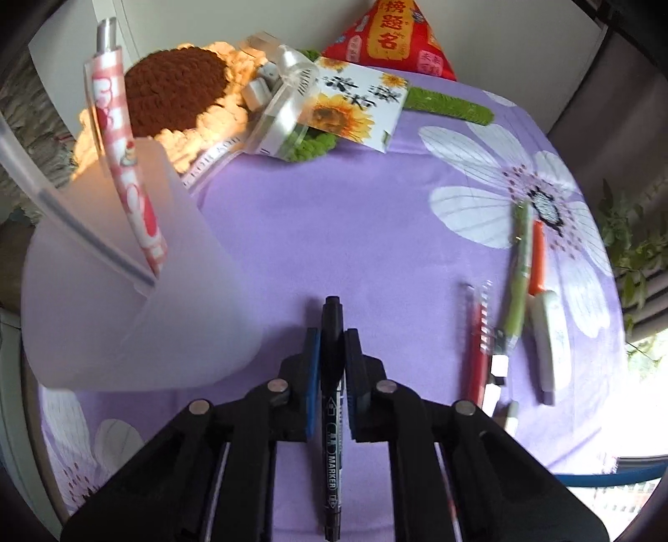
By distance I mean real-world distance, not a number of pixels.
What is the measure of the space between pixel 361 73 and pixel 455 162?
116mm

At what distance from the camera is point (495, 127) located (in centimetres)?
21.6

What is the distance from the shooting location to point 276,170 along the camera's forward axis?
0.167 m

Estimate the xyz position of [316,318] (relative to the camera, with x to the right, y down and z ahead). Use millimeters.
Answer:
(-10, 24, 133)

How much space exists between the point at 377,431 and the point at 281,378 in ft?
0.126

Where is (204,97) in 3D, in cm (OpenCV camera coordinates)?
(-9.9, -13.3, 14.2)

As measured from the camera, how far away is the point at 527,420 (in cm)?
11.1

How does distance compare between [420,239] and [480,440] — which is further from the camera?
[420,239]

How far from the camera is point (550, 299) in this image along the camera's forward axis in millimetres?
123

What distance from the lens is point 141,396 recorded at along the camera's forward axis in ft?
0.348

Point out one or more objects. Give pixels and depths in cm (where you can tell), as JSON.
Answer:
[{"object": "pink patterned pen", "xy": [125, 175], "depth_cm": 5.1}, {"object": "red pen", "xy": [476, 346], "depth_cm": 12.6}, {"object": "sunflower card", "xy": [355, 109], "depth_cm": 16.2}, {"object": "black marker", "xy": [331, 458], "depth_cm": 9.7}, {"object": "crochet sunflower", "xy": [175, 91], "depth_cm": 12.4}, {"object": "clear pen", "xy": [62, 208]}]

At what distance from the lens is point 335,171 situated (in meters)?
0.170

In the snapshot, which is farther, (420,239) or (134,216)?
(420,239)

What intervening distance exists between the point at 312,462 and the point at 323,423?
0.088 feet

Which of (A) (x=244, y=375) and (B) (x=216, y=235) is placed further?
(B) (x=216, y=235)

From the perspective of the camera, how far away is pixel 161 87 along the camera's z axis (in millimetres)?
116

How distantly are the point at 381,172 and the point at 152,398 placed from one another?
21.2 centimetres

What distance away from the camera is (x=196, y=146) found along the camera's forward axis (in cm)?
13.9
